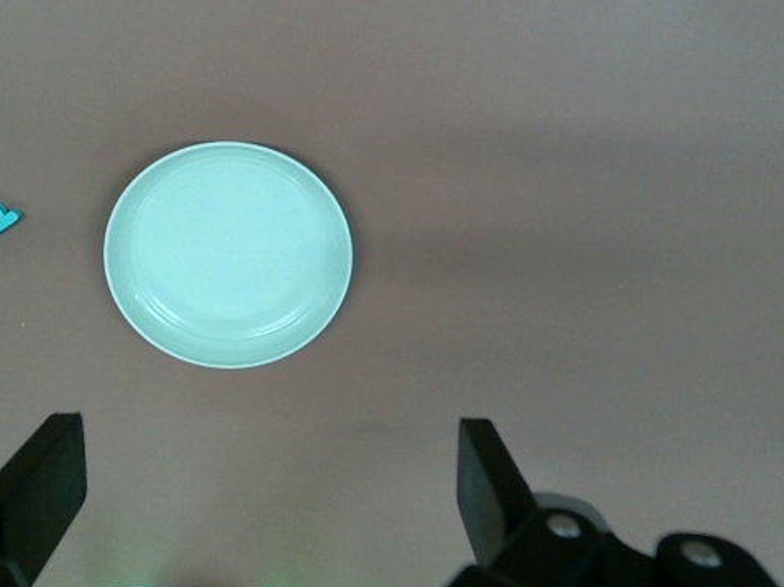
Confirm or deny: the blue plate is wider than 300 mm. Answer yes or no.
Answer:
no
How far does the blue plate lie from the point of view of this shot?
Answer:
528 mm
